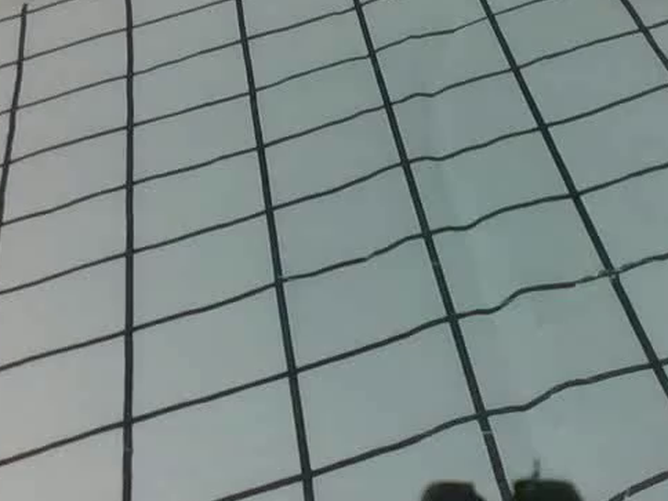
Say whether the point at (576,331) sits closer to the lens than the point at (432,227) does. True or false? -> True.
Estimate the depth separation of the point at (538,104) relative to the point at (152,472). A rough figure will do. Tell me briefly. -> Estimated 8 centimetres.
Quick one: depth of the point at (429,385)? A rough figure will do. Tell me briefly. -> The point at (429,385) sits about 32 centimetres away.
